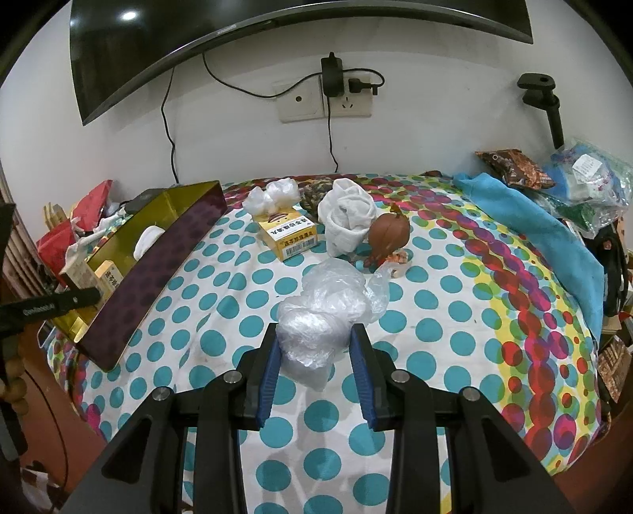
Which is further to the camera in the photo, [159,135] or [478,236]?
[159,135]

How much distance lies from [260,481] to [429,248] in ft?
0.886

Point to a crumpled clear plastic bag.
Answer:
[323,312]

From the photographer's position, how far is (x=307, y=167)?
45.2 centimetres

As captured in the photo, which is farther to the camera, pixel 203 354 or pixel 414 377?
pixel 203 354

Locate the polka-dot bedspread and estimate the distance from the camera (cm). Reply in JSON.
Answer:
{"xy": [435, 301], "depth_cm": 20.3}

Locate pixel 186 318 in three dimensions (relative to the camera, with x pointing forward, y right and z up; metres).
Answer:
(0.229, -0.132, -0.044)

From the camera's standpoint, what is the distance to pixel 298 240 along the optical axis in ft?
0.876

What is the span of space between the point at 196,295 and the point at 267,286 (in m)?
0.084

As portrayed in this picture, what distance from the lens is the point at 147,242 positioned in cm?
28.4

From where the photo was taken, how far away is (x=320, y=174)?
457mm

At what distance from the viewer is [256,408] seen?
0.217ft

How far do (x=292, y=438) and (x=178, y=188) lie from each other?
0.458 metres

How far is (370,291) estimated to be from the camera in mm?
138

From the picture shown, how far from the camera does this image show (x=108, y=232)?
16.71 inches

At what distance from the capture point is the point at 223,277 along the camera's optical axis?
26.6 cm

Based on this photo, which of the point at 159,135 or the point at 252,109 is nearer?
the point at 252,109

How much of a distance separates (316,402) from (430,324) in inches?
4.36

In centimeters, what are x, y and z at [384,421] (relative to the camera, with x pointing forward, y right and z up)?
(6.4, 2.1, -4.4)

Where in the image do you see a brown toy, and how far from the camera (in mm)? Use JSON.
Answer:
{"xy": [390, 233], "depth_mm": 210}

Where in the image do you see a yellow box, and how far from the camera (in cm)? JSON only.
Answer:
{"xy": [289, 233], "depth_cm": 25.9}

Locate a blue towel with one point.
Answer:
(530, 233)
